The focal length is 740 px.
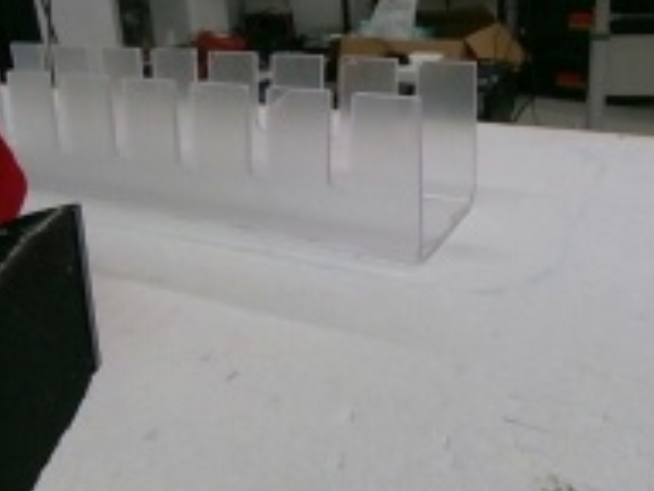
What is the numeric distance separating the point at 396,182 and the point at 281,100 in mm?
56

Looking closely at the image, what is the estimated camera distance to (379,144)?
0.276 meters

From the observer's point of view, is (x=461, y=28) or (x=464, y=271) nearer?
(x=464, y=271)

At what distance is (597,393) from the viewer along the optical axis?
21.3cm

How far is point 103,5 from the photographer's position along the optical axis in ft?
7.917

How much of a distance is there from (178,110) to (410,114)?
0.108m

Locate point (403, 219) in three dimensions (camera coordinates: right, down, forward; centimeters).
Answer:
(3.0, -1.0, 28.6)

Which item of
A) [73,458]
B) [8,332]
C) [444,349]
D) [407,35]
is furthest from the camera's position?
[407,35]

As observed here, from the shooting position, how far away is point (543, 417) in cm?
20.4

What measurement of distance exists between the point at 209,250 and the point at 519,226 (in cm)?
13.2

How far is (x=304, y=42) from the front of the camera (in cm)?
319.9

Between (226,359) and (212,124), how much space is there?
0.114 metres

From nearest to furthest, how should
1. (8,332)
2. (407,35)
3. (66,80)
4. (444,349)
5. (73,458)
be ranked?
(8,332), (73,458), (444,349), (66,80), (407,35)

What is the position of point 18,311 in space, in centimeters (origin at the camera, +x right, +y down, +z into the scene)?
(-3.2, 0.7, 7.8)

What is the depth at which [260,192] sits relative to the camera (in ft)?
1.036

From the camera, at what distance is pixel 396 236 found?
0.292 m

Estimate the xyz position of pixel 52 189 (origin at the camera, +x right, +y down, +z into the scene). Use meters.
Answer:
(-0.141, -0.029, 0.380)

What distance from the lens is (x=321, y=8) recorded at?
332.9cm

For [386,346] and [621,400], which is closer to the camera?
[621,400]

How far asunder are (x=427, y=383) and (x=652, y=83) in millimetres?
1779

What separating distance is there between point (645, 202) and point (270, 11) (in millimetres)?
3247

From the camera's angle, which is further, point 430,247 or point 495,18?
point 495,18

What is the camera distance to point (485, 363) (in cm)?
23.0
